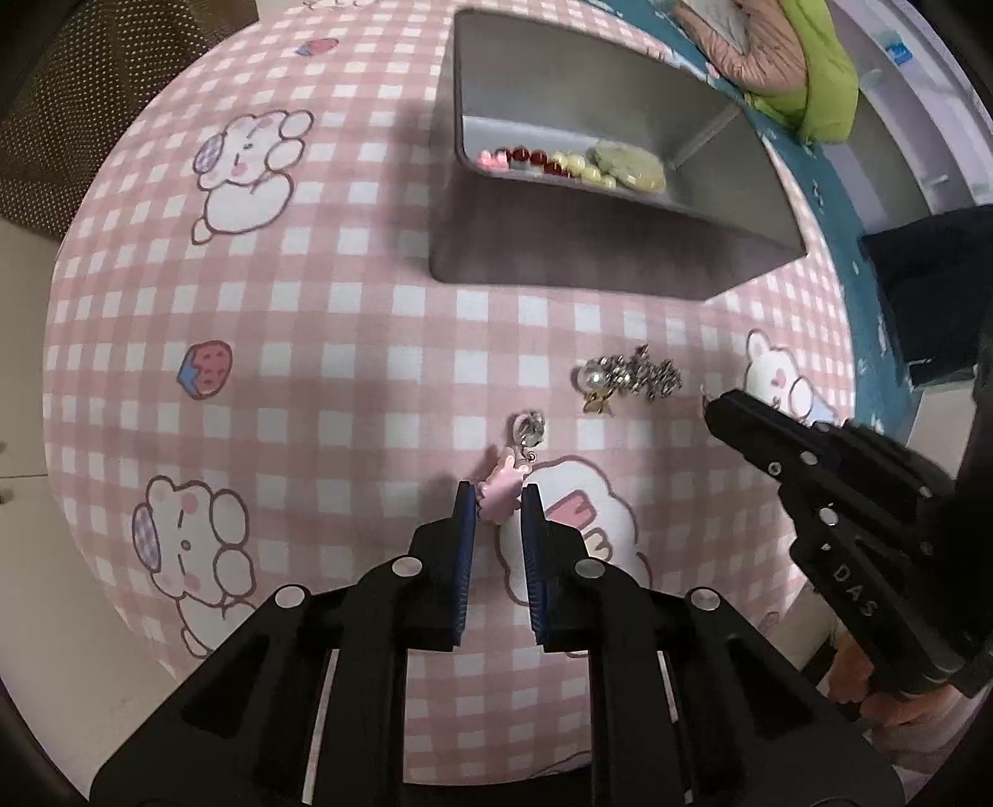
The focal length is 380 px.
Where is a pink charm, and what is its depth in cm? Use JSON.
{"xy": [498, 491], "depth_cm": 13.0}
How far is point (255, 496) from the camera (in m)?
0.114
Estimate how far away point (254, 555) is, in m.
0.111
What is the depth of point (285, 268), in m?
0.124
